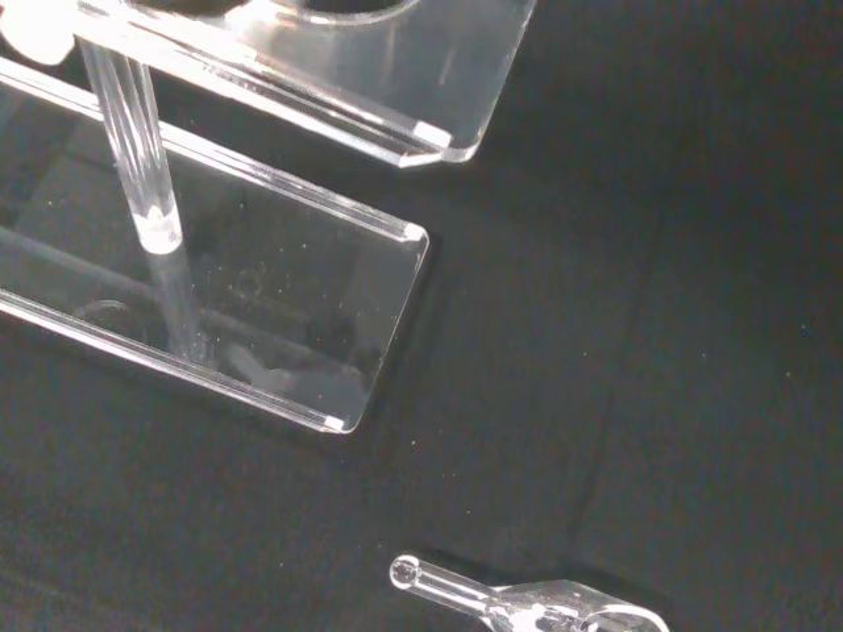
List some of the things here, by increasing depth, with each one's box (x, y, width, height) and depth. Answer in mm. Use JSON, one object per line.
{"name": "clear glass tube", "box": [80, 41, 103, 213], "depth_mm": 230}
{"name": "clear glass tube", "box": [390, 556, 279, 76], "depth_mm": 297}
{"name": "clear acrylic rack", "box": [0, 0, 535, 433], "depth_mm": 321}

